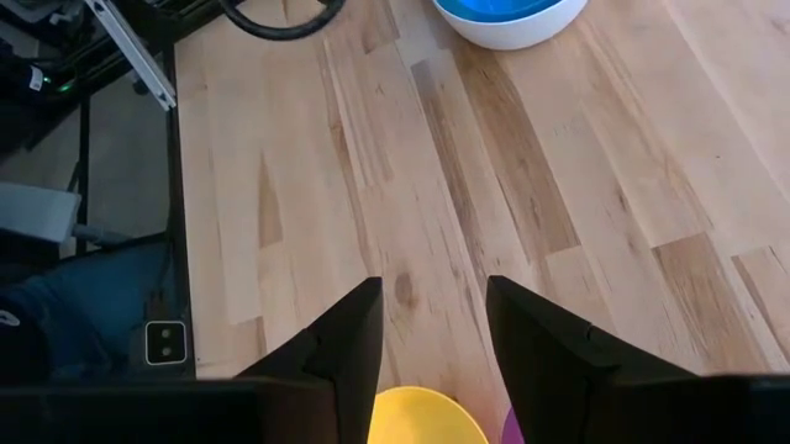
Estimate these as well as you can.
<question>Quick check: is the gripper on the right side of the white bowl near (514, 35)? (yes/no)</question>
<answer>No</answer>
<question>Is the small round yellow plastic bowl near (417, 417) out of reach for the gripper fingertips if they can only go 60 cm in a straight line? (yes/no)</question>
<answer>No</answer>
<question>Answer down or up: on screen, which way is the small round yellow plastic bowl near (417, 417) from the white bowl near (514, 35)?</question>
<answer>down</answer>
